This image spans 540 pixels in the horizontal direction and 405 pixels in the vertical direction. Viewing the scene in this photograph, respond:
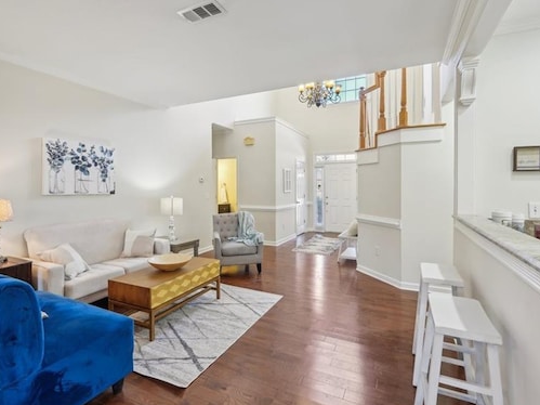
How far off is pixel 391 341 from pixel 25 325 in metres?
2.71

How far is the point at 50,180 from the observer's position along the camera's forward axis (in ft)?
10.6

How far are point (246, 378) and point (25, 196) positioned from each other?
3.00 metres

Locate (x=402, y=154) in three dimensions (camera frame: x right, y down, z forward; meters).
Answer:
(1.70, -0.63, 3.88)

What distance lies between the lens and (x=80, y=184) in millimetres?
3563

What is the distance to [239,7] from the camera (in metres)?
2.17

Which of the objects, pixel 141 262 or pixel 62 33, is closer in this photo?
pixel 62 33

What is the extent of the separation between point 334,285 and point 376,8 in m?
3.23

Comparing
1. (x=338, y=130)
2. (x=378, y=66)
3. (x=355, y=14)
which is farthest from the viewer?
(x=338, y=130)

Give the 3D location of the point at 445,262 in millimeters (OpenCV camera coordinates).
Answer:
(2199, 753, 3843)

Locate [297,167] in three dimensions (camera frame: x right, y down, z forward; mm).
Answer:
(714, -983, 8040)

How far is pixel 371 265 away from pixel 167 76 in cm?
393

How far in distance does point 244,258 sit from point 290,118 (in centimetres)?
587

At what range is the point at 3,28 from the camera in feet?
7.63

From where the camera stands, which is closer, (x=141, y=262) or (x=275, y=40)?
(x=275, y=40)

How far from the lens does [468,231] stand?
2.54 metres

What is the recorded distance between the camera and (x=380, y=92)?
4.60 meters

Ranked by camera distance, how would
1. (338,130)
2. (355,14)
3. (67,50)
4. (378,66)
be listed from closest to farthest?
1. (355,14)
2. (67,50)
3. (378,66)
4. (338,130)

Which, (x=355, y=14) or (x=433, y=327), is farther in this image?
(x=355, y=14)

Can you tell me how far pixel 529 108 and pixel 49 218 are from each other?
515 centimetres

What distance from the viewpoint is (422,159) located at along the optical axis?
381 cm

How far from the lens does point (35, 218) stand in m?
3.13

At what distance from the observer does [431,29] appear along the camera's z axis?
258 cm
